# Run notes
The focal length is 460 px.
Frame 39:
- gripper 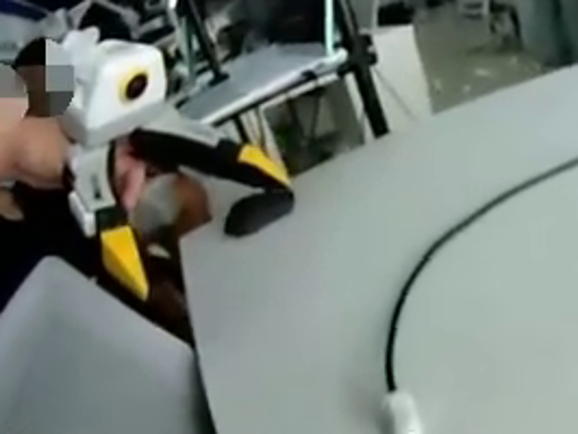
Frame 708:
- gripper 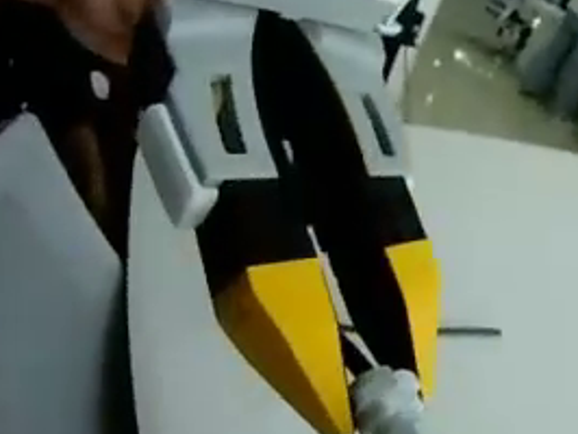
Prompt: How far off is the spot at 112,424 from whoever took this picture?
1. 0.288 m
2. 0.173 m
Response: 1

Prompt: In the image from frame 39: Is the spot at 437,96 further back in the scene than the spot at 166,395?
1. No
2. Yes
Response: 2

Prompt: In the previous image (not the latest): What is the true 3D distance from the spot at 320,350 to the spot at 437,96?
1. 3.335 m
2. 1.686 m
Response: 1

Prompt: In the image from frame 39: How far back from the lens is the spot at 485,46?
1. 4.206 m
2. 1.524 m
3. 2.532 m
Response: 1

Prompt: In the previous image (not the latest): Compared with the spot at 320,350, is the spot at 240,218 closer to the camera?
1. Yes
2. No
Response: 2

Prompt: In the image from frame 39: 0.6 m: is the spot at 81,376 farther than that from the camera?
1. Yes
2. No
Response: 2

